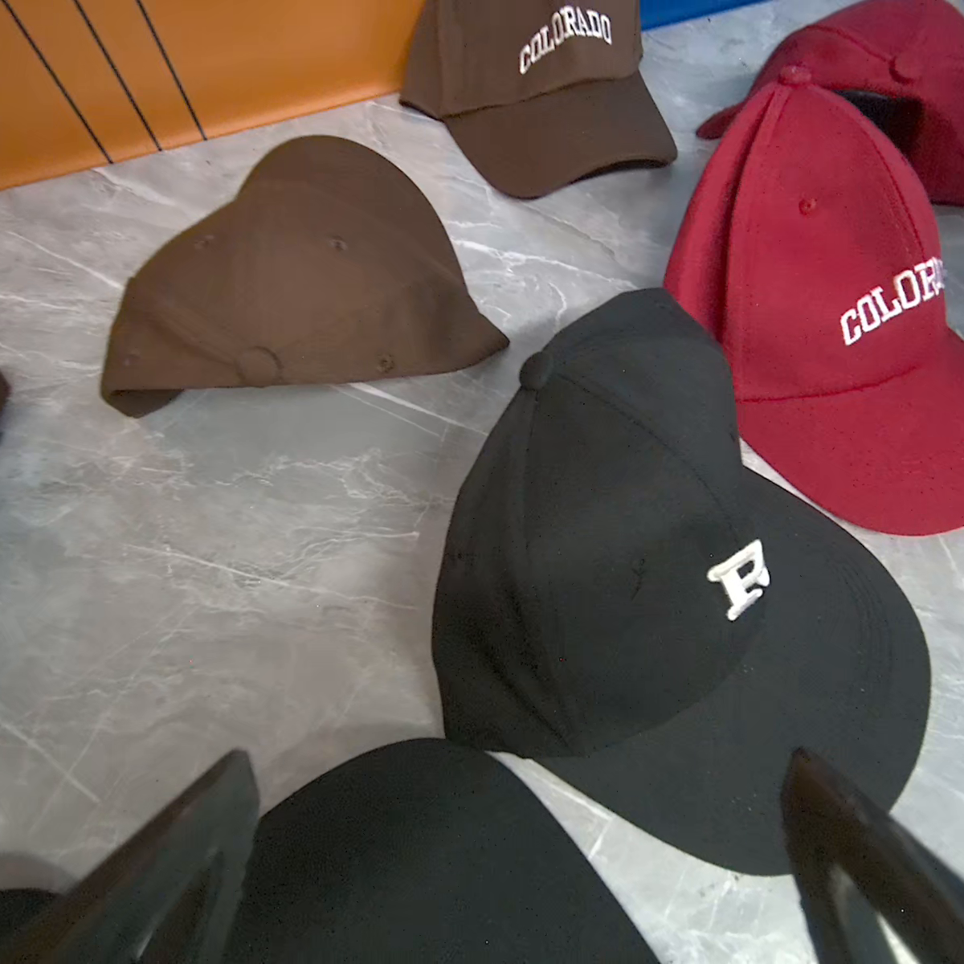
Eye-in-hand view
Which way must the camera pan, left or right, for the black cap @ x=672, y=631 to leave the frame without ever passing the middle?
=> left
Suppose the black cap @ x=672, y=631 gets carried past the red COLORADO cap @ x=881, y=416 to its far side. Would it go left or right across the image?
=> right
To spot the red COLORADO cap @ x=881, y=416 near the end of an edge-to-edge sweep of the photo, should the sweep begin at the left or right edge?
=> left
